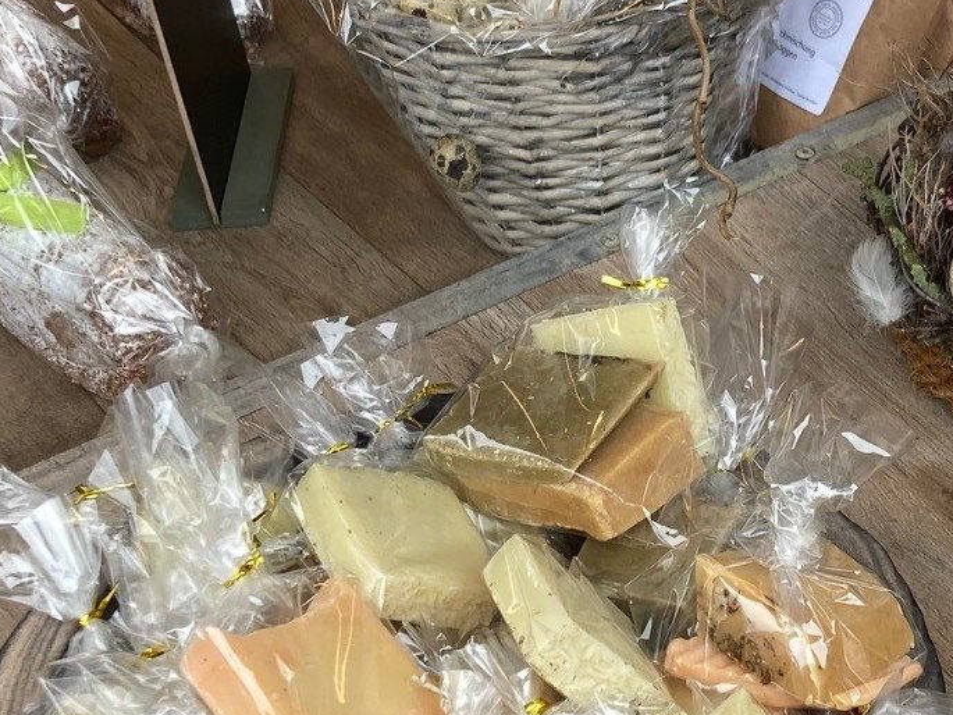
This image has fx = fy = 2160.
the wicker basket at (559, 113) depth estimate:
1.3m
line length the plastic bag at (46, 233) to point (462, 323):
0.3m
distance from camera to the plastic bag at (46, 233):
1.3m
point (900, 384) vs point (255, 523) depth delta:
0.2m
3D dist the wicker basket at (559, 113) to point (255, 523):
0.4m
camera-to-point (462, 323) distance:
1.2m
camera-to-point (109, 554) distance:
1.0m
